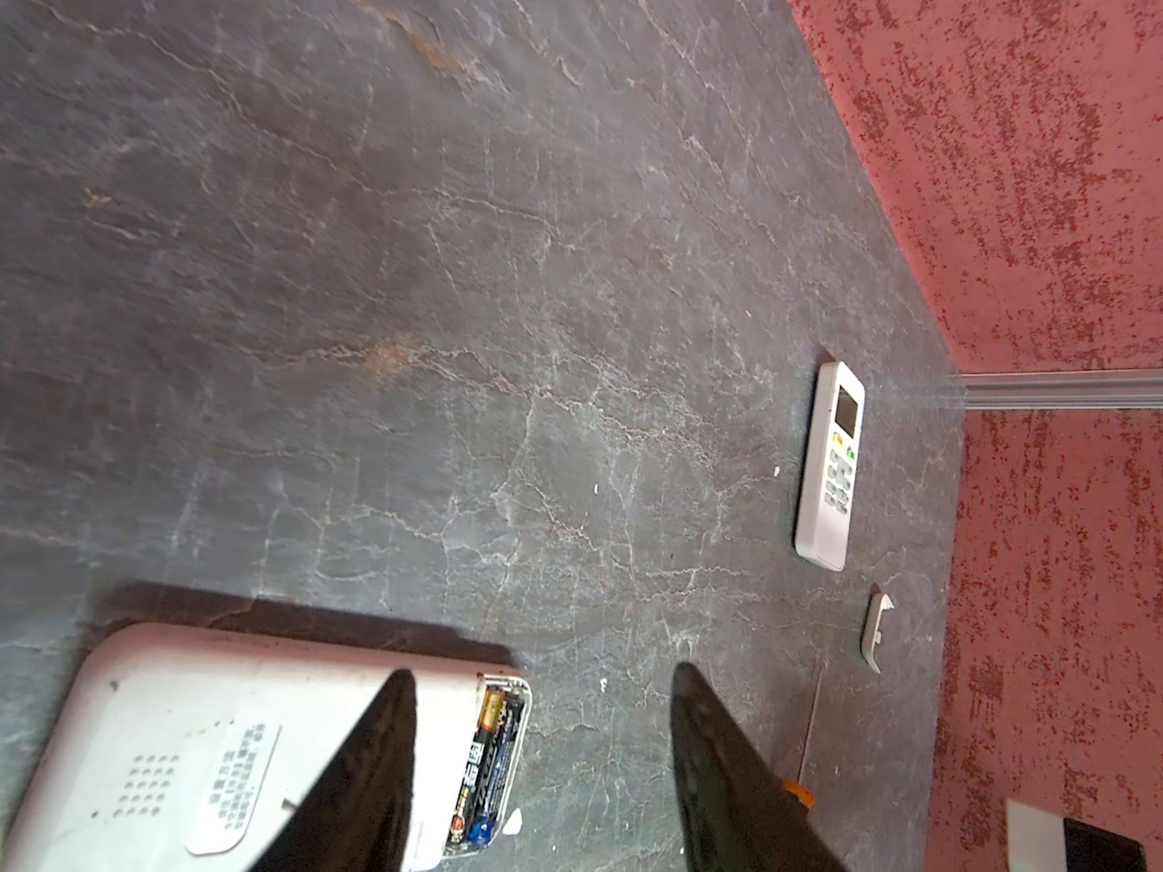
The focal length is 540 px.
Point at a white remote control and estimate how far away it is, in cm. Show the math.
Location: (840, 393)
Edges: (818, 564), (843, 364)
Size in the image = √((843 − 818)² + (564 − 364)²) = 202 px
True size ≈ 13.1 cm
Depth = focal length × true size / size in the image = 540 × 13.1 / 202 = 35.0 cm
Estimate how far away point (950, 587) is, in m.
0.674
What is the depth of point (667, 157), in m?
0.277
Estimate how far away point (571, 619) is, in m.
0.226
